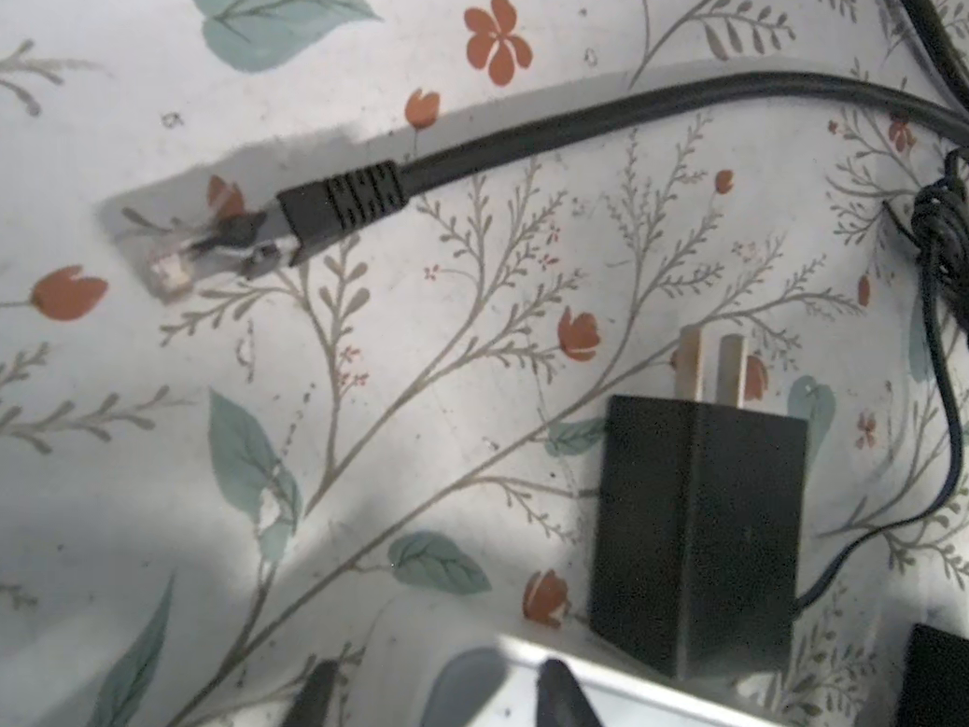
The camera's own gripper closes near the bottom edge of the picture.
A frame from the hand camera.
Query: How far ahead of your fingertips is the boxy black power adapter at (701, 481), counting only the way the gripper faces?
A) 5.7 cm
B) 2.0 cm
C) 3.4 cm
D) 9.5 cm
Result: C)
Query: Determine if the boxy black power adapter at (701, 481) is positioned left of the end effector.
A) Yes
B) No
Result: B)
